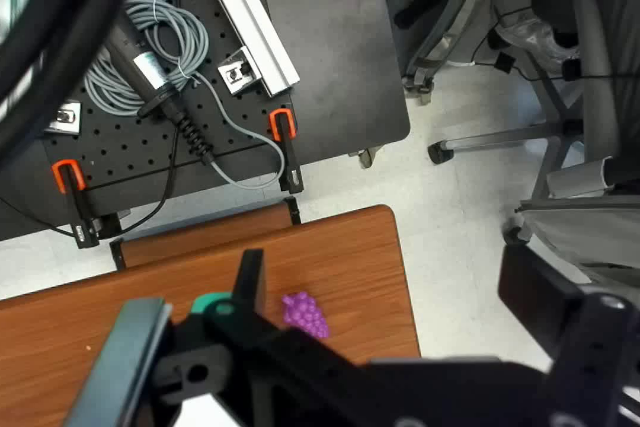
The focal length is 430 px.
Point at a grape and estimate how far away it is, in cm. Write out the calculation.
Location: (307, 314)
Edges: (284, 322), (322, 313)
Apparent size = sqrt((322 - 284)**2 + (322 - 313)**2) = 39 px
True size ~ 5.0 cm
Depth = focal length * true size / apparent size = 430 * 5.0 / 39 = 55.1 cm
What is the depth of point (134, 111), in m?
0.537
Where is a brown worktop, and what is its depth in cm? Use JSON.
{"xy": [357, 267], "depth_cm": 57.2}
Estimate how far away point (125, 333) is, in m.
0.102
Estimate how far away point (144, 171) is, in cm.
55.3
